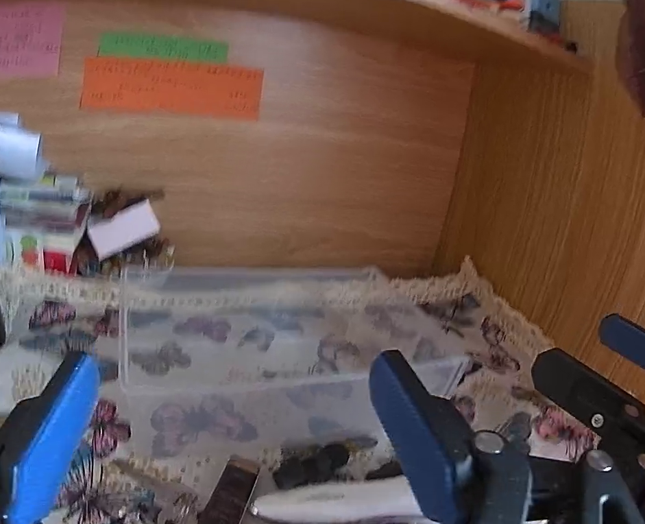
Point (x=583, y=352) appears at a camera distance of 0.404 metres.
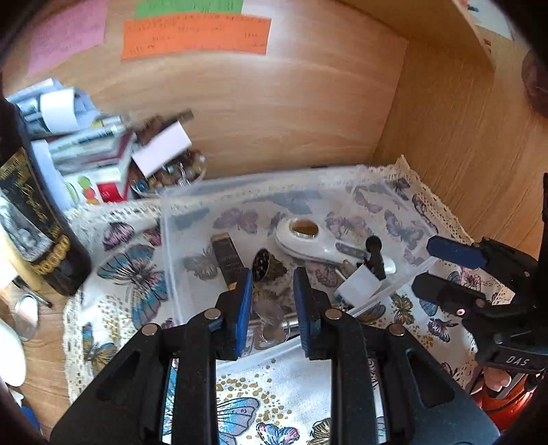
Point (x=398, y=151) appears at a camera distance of 0.399 metres.
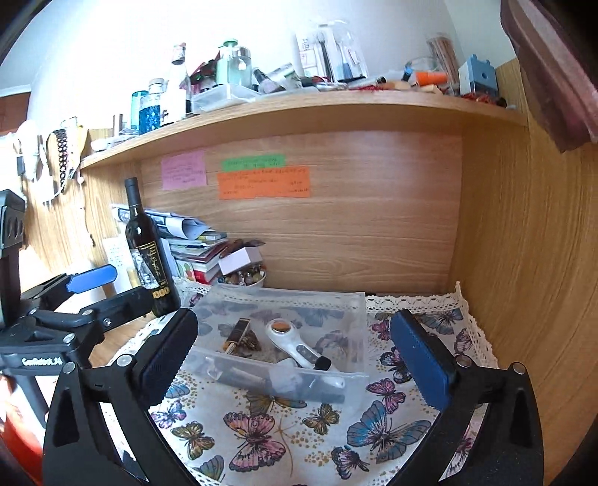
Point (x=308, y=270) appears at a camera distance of 0.509 metres.
